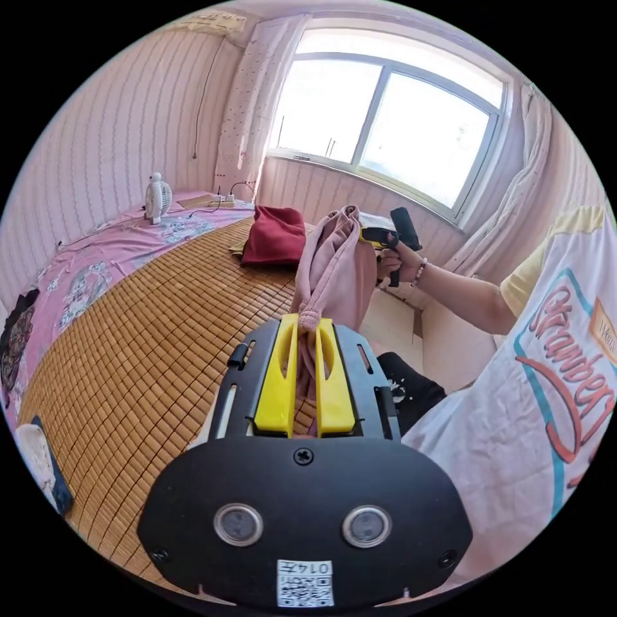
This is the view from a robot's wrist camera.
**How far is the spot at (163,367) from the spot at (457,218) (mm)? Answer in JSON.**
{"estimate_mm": 2437}

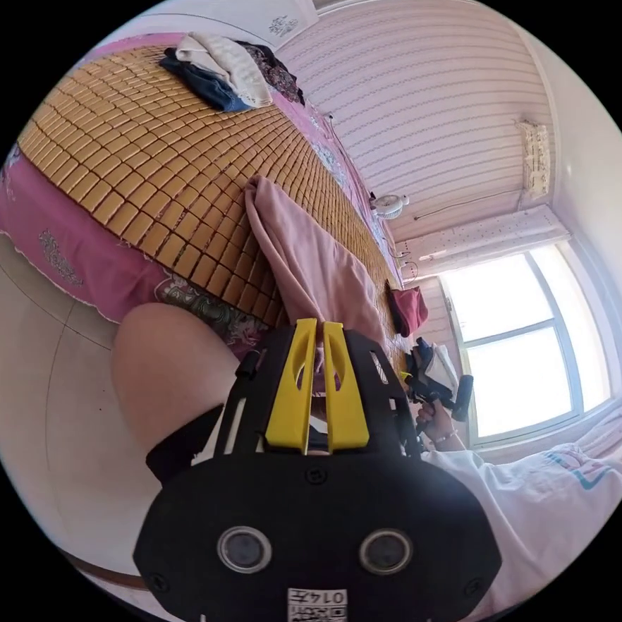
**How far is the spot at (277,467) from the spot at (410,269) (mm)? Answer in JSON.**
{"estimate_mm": 2843}

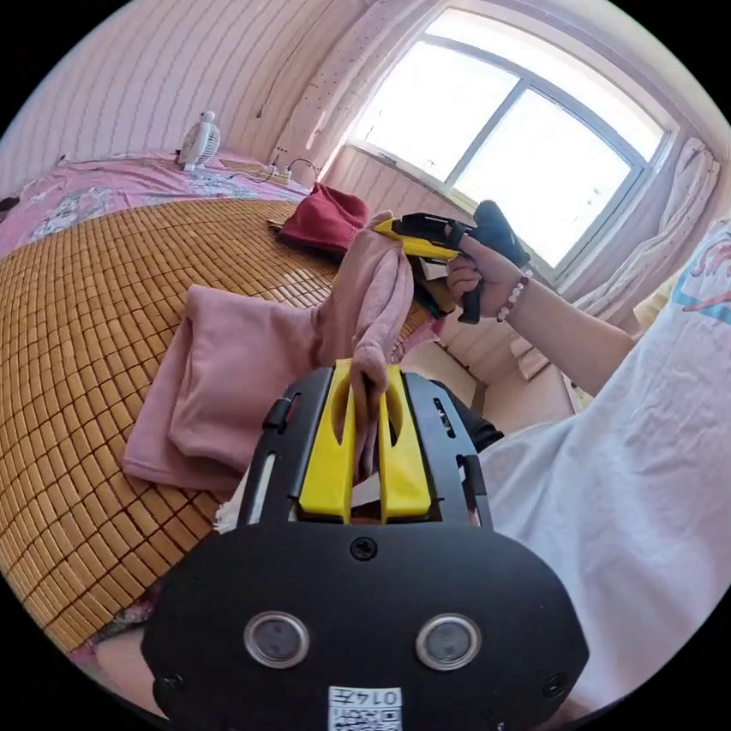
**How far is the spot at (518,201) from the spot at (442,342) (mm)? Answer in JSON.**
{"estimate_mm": 1425}

